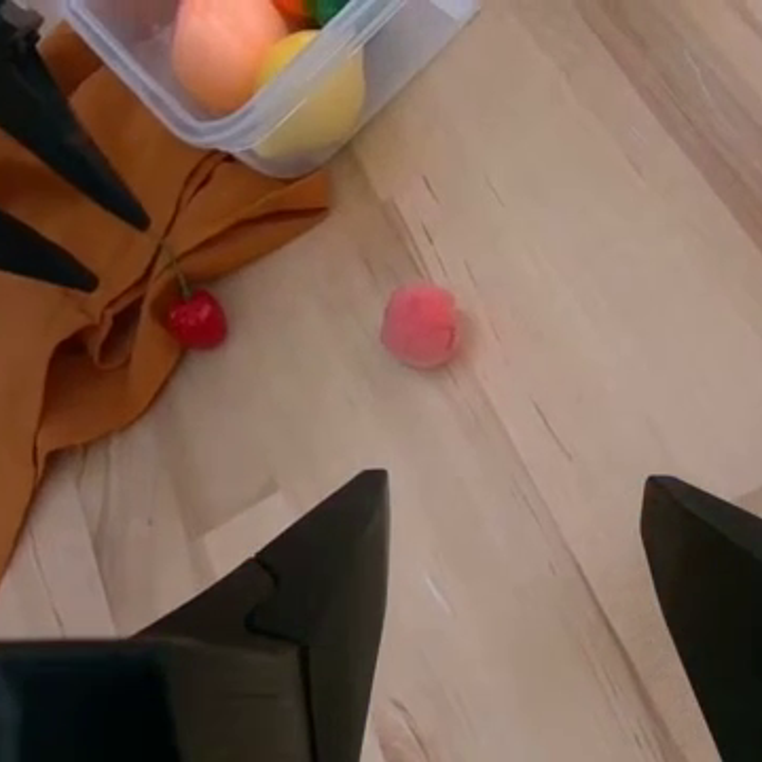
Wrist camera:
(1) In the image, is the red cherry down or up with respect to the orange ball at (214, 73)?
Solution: Down
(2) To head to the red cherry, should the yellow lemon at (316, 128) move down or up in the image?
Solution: Down
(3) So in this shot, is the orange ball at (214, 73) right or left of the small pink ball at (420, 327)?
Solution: Left
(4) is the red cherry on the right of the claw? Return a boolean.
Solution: False
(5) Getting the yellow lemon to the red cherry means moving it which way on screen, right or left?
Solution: Left
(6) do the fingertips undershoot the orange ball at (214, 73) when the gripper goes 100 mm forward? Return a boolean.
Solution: True
